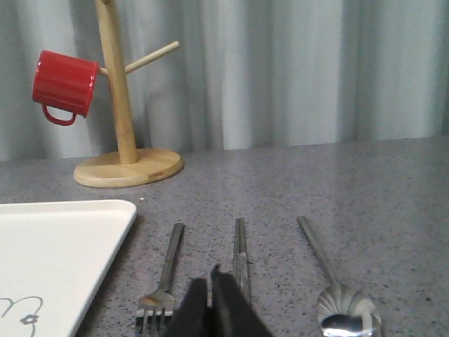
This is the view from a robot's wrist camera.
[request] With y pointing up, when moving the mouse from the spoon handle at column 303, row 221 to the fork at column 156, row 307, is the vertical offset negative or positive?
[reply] negative
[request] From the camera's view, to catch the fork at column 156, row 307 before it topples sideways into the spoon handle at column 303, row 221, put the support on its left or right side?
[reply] right
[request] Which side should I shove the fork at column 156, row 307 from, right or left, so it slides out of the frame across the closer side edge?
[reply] right
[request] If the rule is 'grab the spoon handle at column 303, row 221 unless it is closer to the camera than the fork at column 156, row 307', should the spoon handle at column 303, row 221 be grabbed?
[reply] yes
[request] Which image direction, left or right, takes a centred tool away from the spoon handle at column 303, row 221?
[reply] left
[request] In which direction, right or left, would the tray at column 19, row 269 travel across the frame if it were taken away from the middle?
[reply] left
